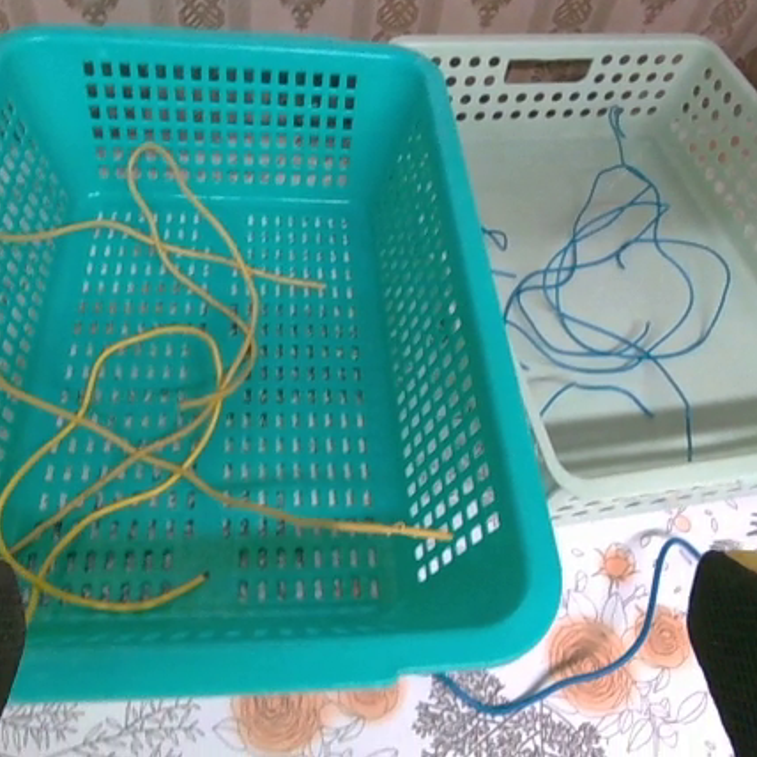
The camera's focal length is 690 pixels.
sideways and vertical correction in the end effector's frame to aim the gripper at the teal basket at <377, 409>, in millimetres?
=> right 17 and down 135
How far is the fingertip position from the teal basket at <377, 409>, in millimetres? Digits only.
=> 296
